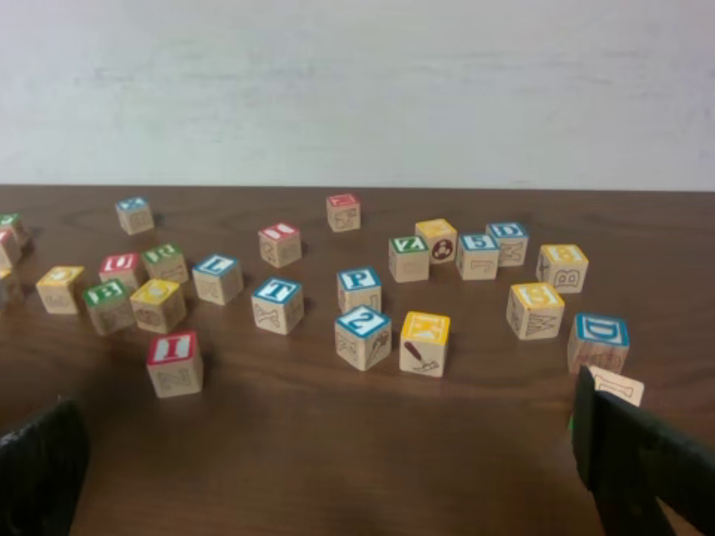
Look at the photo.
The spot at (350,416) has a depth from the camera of 12.1in.
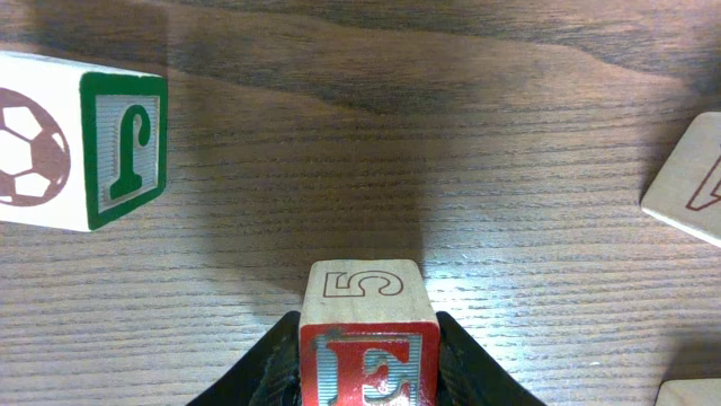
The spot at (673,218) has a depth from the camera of 3.6in.
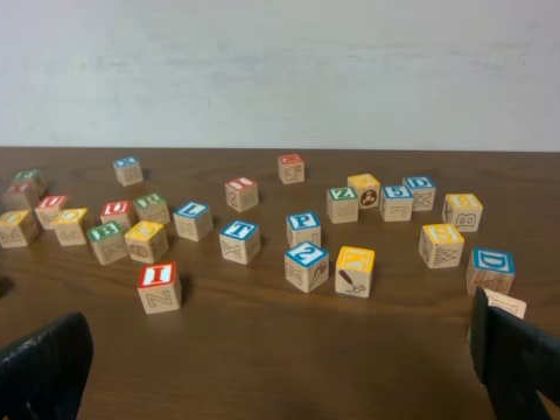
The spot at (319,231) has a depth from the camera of 14.7in.
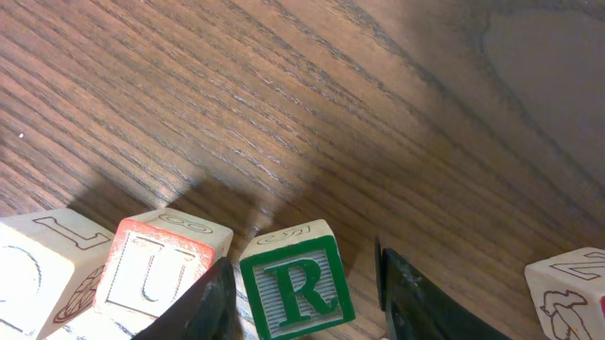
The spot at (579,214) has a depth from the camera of 5.0in.
